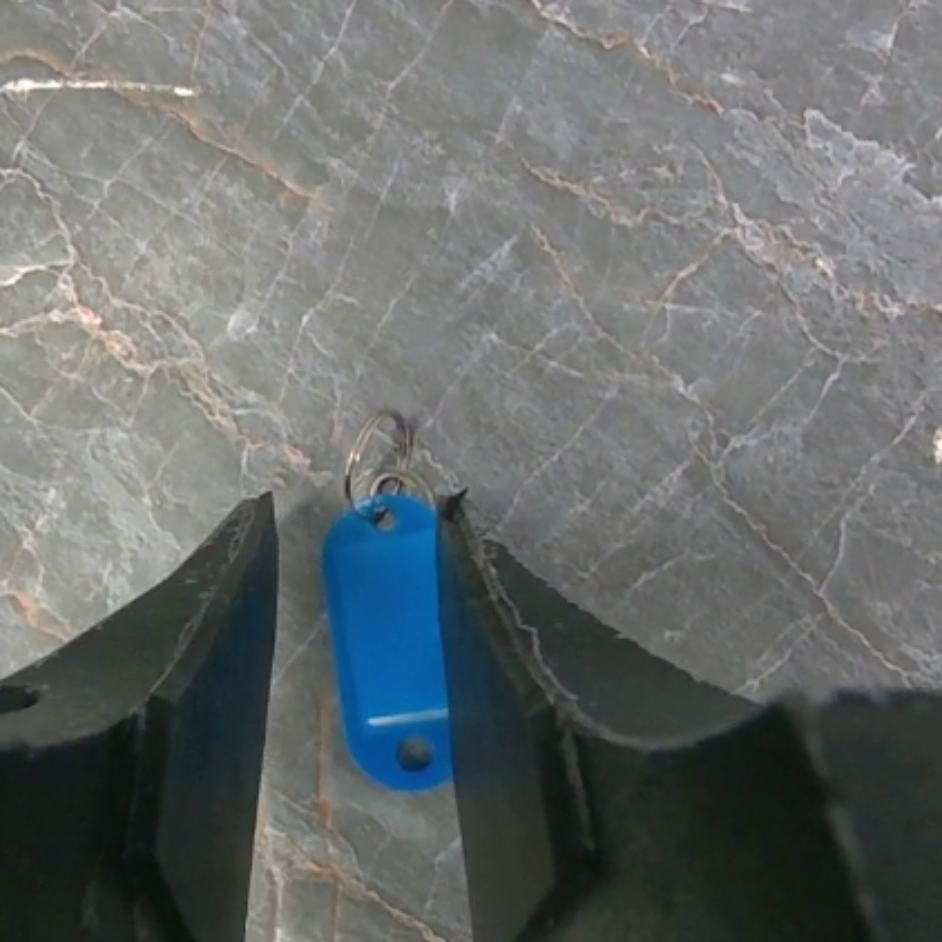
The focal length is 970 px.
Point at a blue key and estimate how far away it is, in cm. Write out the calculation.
Pixel: (380, 541)
Edge pixels: (376, 496), (394, 788)
Size in the image = sqrt((394 - 376)**2 + (788 - 496)**2) = 293 px
True size ~ 4.6 cm
Distance from the camera = focal length * true size / size in the image = 970 * 4.6 / 293 = 15.2 cm
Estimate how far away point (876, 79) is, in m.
0.164
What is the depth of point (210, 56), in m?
0.166
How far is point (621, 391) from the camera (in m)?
0.162
